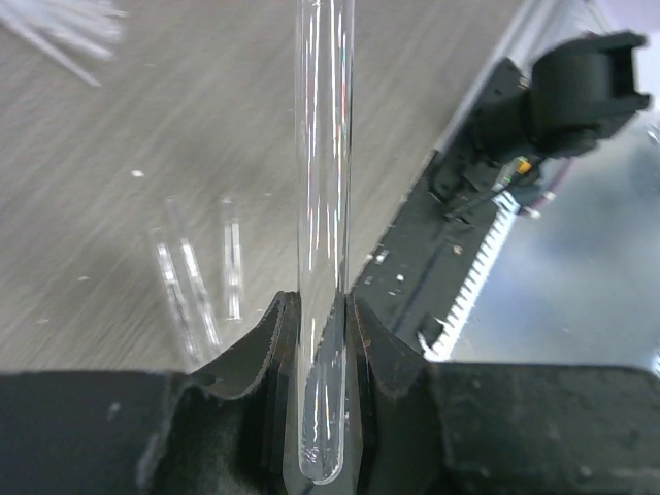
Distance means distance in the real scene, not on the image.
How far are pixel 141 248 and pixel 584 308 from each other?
0.511m

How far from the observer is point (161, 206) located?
29.3 centimetres

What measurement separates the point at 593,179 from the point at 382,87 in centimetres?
33.8

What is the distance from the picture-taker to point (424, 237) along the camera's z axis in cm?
39.9

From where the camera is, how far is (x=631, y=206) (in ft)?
1.863

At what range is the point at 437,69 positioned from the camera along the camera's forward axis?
1.379ft

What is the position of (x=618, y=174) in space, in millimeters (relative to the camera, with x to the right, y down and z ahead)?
(400, -104, 558)

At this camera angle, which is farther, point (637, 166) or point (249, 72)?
point (637, 166)

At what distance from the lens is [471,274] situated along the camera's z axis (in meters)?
0.423

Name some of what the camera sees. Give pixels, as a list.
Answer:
- thin clear glass tube (322,154)

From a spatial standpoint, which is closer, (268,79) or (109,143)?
(109,143)

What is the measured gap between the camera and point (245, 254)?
31.9 cm

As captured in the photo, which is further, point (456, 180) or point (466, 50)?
point (466, 50)

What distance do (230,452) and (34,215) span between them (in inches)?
11.09

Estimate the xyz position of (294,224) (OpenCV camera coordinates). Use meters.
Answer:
(-0.031, -0.021, 0.338)

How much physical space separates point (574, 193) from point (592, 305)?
0.146m

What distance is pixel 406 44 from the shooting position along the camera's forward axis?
0.404m

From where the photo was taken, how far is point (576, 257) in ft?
1.657
